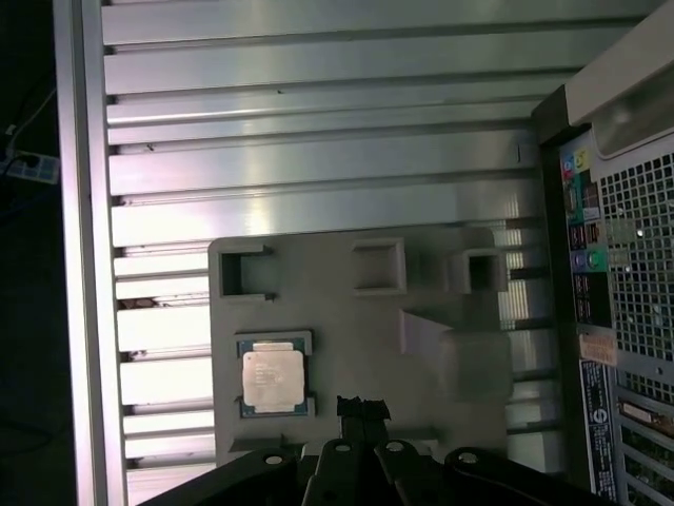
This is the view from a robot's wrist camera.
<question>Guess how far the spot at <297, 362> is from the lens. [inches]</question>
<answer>about 11.6 in</answer>
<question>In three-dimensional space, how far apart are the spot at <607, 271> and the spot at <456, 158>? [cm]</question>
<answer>about 13.3 cm</answer>
